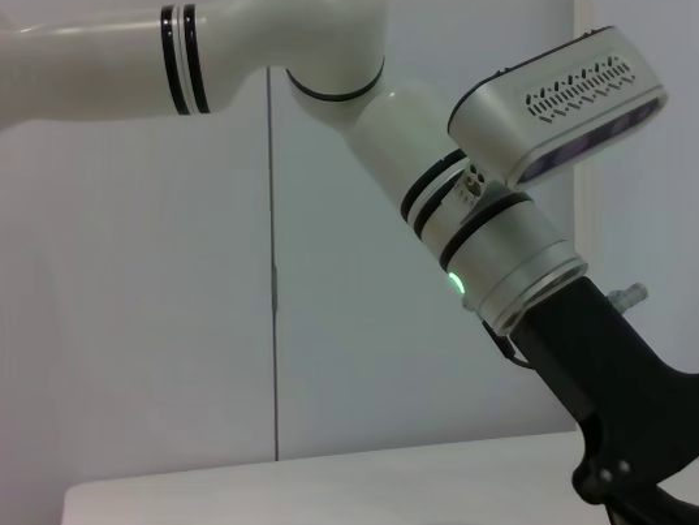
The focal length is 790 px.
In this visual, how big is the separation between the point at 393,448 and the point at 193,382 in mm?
235

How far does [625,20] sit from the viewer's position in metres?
0.86

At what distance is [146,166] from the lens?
2.495 ft

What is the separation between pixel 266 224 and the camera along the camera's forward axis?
80.4cm

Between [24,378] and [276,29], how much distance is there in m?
0.48

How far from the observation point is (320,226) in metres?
0.83

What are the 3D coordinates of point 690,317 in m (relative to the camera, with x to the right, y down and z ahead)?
(0.344, 0.055, 0.785)

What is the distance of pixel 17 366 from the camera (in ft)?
2.40

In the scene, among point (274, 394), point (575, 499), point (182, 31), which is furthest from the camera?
point (274, 394)

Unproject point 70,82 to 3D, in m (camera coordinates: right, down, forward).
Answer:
(-0.136, -0.088, 0.398)

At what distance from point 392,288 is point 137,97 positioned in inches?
19.38

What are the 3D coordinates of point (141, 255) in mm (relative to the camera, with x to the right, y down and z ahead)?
(-198, -6, 765)

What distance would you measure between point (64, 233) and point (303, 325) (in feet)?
0.81

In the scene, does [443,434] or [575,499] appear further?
[443,434]

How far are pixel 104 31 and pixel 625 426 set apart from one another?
0.31m

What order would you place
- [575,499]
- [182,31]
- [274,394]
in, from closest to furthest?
[182,31]
[575,499]
[274,394]

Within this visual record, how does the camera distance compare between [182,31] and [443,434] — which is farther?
[443,434]

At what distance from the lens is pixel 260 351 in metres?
0.81

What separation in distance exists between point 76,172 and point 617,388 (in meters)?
0.55

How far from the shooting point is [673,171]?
797 millimetres

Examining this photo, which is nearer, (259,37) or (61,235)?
(259,37)

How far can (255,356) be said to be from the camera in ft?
2.66

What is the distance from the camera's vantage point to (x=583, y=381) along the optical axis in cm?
36.8
